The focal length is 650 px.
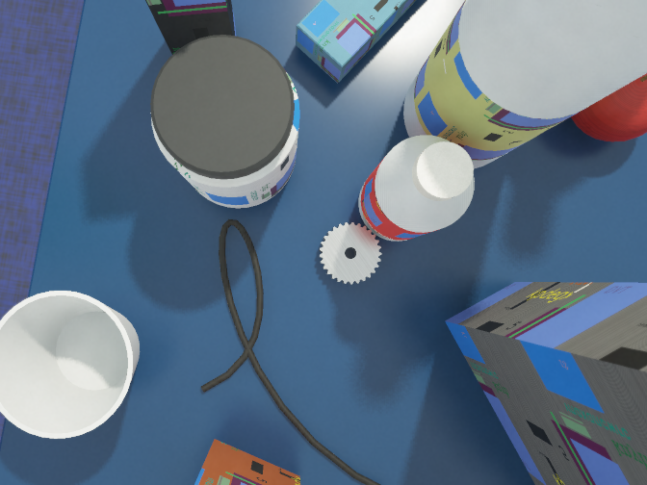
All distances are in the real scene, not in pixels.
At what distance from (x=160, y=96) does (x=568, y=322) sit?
0.24 meters

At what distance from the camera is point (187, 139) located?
348 mm

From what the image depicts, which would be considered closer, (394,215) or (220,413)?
(394,215)

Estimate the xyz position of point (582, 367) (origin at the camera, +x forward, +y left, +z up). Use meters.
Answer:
(0.270, -0.106, -0.051)

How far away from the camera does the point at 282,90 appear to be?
0.35m

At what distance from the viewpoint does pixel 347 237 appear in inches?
18.54

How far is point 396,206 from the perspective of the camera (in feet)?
1.24

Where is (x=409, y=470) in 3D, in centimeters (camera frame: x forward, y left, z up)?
(47.7, -6.3, -16.7)

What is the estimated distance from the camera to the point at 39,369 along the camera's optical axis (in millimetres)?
439

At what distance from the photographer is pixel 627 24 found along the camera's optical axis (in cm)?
24.3

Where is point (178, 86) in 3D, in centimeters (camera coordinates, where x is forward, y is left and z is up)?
(35.0, 7.9, 8.5)

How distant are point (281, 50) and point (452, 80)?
17.5 centimetres

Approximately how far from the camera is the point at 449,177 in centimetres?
34.2

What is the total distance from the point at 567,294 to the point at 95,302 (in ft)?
0.92

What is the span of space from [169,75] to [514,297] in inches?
10.31

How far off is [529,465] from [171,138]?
0.34 metres

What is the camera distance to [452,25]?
0.35 metres

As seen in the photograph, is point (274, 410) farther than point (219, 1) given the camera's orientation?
Yes

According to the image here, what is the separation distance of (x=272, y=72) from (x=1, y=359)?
24.5 cm

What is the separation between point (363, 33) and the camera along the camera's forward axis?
45.5cm
